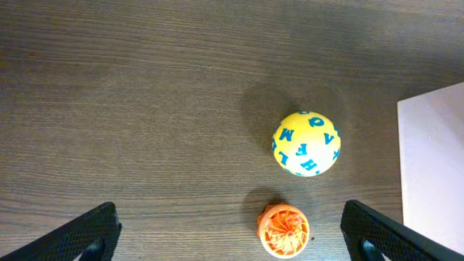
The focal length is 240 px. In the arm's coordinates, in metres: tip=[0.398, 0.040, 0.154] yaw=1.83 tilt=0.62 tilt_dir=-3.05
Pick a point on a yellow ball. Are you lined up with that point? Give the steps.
Yellow ball: pixel (307, 141)
Spot straight below the gripper: (214, 185)
Error right in the picture ≈ 0.080 m
Error up in the picture ≈ 0.043 m
Picture right, in the arm's axes = (cos(yaw), sin(yaw)) = (cos(1.83), sin(1.83)) = (-0.256, 0.967)
Picture up, in the arm's axes = (-sin(yaw), cos(yaw)) = (-0.967, -0.256)
Move = error right × picture right + error up × picture up = 0.080 × (-0.256, 0.967) + 0.043 × (-0.967, -0.256) = (-0.062, 0.066) m
New position = tip + move = (0.398, 0.040) + (-0.062, 0.066) = (0.336, 0.106) m
Length of the move = √((-0.062)² + 0.066²) = 0.091 m
Lined up (within 0.02 m)? 0.091 ≥ 0.02, so no
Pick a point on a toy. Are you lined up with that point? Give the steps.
Toy: pixel (283, 232)
Spot straight below the gripper: (214, 185)
Error right in the picture ≈ 0.070 m
Error up in the picture ≈ -0.045 m
Picture right, in the arm's axes = (cos(yaw), sin(yaw)) = (cos(1.83), sin(1.83)) = (-0.256, 0.967)
Picture up, in the arm's axes = (-sin(yaw), cos(yaw)) = (-0.967, -0.256)
Move = error right × picture right + error up × picture up = 0.070 × (-0.256, 0.967) + (-0.045) × (-0.967, -0.256) = (0.026, 0.079) m
New position = tip + move = (0.398, 0.040) + (0.026, 0.079) = (0.424, 0.119) m
Length of the move = √(0.026² + 0.079²) = 0.083 m
Lined up (within 0.02 m)? 0.083 ≥ 0.02, so no
